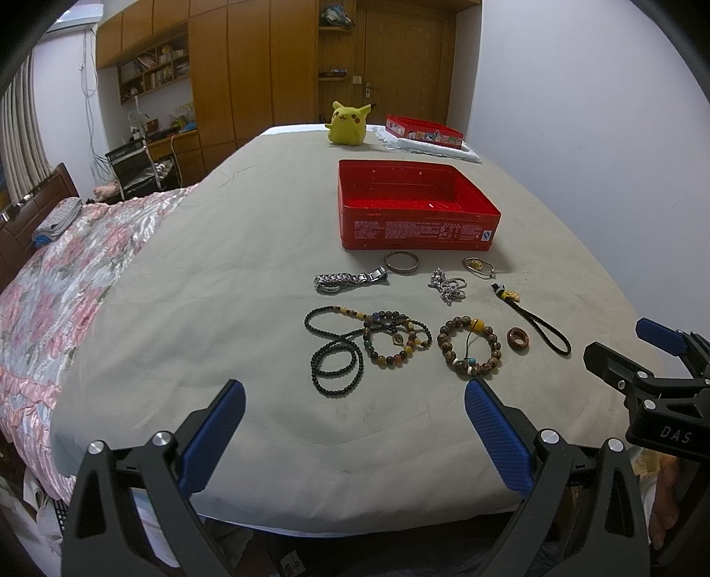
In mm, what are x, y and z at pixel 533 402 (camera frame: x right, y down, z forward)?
(185, 104, 223)

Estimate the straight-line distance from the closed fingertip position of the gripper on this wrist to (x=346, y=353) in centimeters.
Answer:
13.8

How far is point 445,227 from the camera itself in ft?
1.218

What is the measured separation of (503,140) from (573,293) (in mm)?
1748

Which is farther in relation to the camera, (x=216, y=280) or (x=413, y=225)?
(x=413, y=225)

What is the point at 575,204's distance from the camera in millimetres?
936

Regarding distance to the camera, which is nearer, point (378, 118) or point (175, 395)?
point (175, 395)

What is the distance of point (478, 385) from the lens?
0.099 meters

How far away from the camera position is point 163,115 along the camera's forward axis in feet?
6.474

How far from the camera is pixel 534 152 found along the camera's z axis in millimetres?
1175

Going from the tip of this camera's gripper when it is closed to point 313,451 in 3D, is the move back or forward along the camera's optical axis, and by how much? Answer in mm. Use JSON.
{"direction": "forward", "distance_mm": 68}

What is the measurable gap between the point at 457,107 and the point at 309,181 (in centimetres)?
251.2

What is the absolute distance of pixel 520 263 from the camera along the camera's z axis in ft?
1.273

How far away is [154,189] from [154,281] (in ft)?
7.267

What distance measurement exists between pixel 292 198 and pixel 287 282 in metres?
0.257

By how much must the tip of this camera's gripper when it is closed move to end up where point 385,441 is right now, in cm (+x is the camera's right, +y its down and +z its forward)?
(2.6, 8.2, 7.6)

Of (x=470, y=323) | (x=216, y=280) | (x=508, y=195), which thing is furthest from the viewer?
(x=508, y=195)

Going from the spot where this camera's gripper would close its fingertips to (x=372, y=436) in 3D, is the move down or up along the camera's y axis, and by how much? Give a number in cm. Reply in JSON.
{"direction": "down", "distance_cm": 7.9}

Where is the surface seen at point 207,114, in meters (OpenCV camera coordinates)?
(-1.301, -1.660, 1.710)

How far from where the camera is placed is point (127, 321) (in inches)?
10.98

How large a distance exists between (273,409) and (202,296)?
18.8cm

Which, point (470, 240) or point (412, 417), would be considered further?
point (470, 240)

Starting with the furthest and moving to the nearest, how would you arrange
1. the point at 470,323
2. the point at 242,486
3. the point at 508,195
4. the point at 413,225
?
the point at 508,195, the point at 413,225, the point at 470,323, the point at 242,486

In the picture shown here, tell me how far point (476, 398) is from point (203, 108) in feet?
8.928

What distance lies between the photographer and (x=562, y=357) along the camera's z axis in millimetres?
259

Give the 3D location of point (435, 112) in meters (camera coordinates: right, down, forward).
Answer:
(0.887, -2.071, 2.345)

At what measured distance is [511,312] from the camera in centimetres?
31.1
